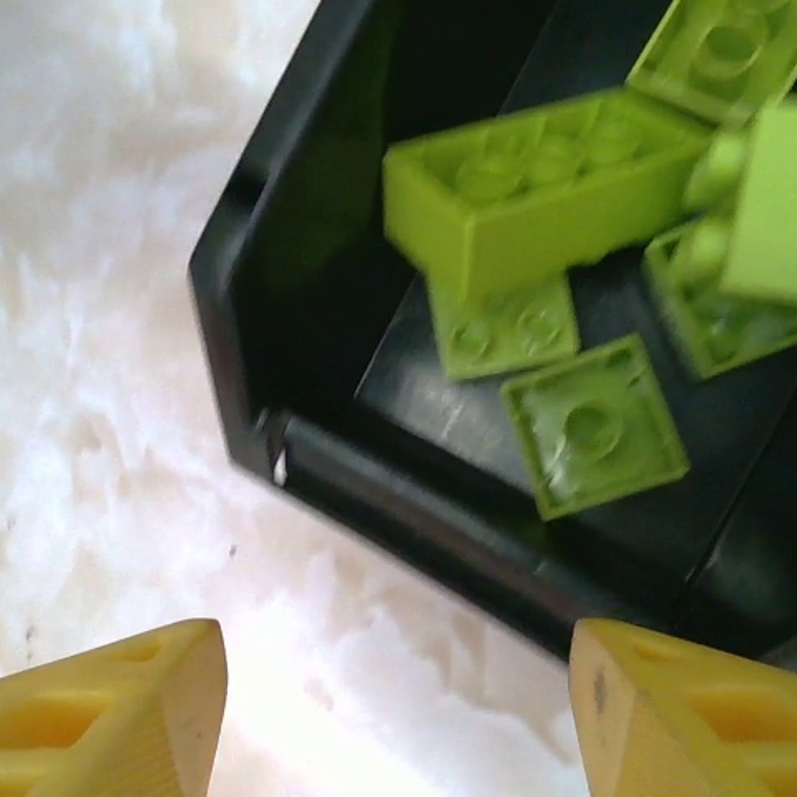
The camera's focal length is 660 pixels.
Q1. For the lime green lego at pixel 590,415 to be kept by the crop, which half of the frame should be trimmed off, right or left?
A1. left

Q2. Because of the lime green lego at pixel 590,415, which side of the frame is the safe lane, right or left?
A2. left

